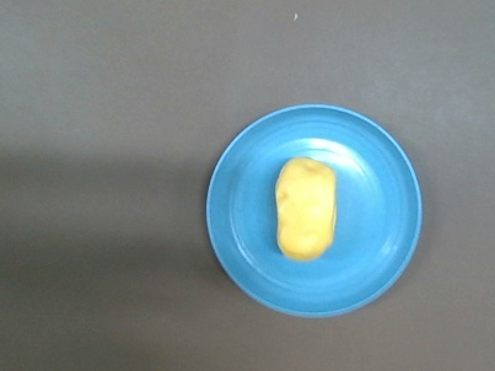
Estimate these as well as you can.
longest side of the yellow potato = 8.9 centimetres
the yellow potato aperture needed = 5.0 centimetres
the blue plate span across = 19.6 centimetres
